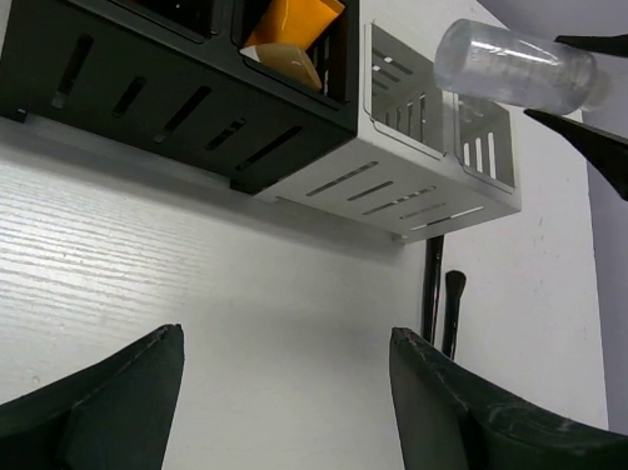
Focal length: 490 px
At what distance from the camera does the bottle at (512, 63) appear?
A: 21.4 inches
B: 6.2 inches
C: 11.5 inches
C
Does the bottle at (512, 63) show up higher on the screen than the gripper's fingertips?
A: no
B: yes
B
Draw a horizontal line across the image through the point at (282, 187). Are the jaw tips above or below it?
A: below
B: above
A
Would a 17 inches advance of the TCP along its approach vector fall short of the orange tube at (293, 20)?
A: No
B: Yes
A
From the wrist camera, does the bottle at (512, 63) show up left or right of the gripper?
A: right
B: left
A
